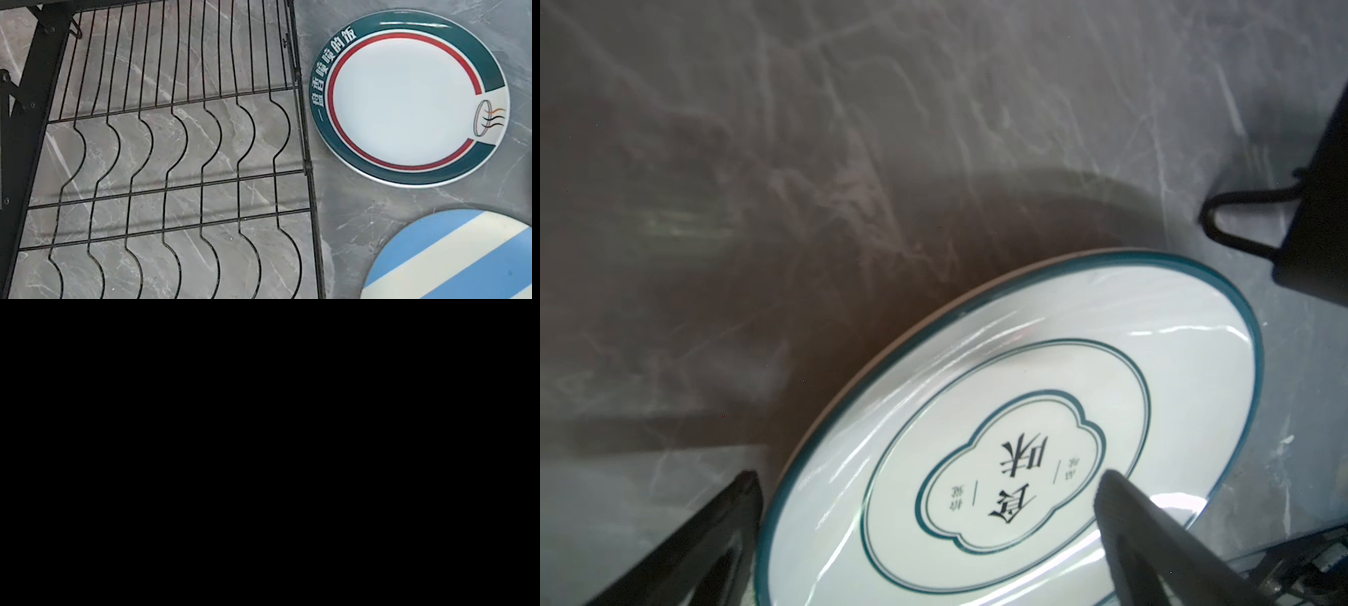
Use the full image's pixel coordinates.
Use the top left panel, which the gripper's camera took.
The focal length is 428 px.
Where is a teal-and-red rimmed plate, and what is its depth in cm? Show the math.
Position in the image: (407, 99)
Endpoints: (310, 99), (509, 99)
Size in the image = 509 - 310 = 199 px
True size ≈ 19.9 cm
Depth = focal length * true size / size in the image = 428 * 19.9 / 199 = 42.8 cm
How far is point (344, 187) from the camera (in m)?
0.420
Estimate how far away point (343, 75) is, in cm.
47.0
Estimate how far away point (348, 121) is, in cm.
44.5
